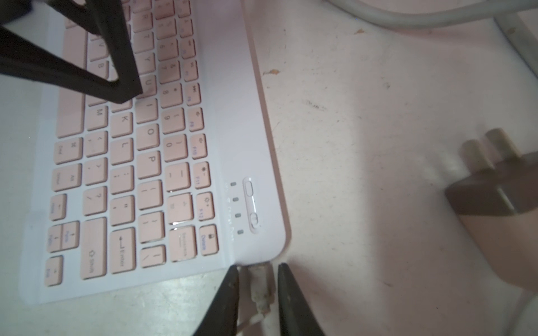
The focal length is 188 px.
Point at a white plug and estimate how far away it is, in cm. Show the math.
Position in the image: (260, 286)
Opposite edges: (250, 291), (272, 288)
Apparent size = √((272 − 250)² + (291 − 288)²) = 22 px
Actual size ≈ 1.1 cm
Depth = focal length × actual size / apparent size = 188 × 1.1 / 22 = 9.4 cm
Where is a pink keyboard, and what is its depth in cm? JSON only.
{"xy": [233, 116], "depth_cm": 11.7}
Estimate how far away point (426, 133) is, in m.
0.106
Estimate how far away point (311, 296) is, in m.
0.092
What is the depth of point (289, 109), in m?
0.116
